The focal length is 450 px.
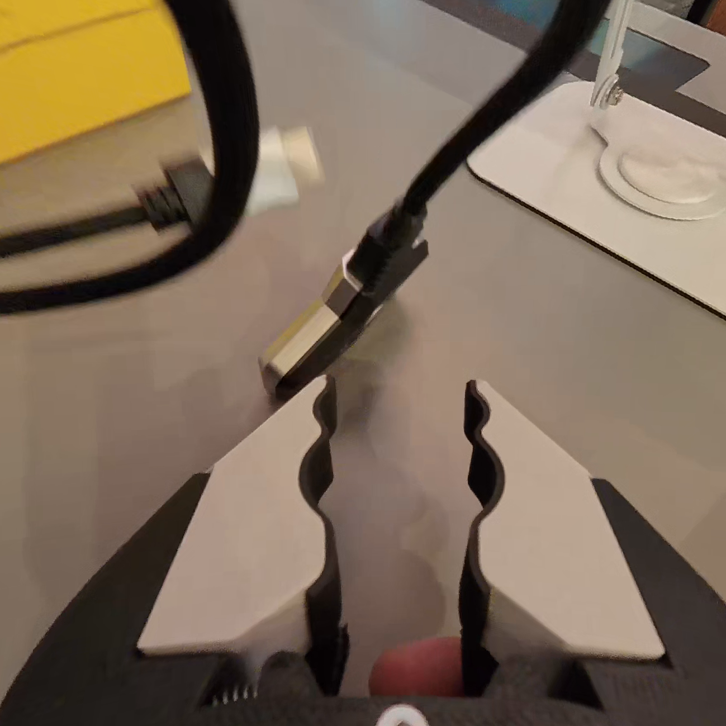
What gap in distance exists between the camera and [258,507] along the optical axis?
0.273 ft

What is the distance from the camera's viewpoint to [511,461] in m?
0.092

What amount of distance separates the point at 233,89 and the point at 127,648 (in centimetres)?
8.5

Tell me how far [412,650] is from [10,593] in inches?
5.58

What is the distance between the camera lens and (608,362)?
8.51 inches

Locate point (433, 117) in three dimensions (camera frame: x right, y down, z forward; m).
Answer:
(0.054, -0.172, 0.351)

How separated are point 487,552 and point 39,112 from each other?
14.07 inches

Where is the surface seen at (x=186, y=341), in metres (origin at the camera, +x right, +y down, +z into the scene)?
(-0.083, -0.007, 0.227)

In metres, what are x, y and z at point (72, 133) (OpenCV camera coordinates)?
(-0.179, -0.138, 0.324)

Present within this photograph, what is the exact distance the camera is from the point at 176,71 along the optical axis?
34.4 centimetres

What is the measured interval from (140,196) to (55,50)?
21.1 cm

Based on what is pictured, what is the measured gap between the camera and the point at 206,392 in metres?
0.209

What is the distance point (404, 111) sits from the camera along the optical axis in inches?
13.98

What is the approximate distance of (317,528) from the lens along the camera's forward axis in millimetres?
77

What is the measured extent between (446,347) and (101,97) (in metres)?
0.273

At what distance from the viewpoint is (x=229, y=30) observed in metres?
0.070

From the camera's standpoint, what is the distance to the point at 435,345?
0.736ft
